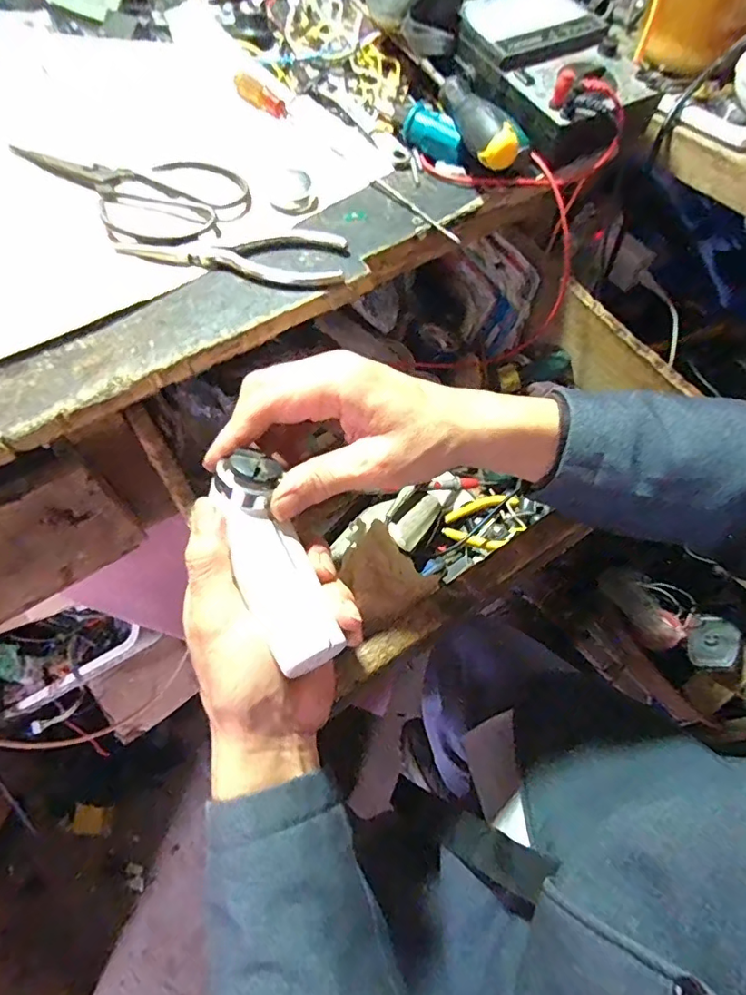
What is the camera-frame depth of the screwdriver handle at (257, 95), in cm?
43.0
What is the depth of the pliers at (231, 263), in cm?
35.7
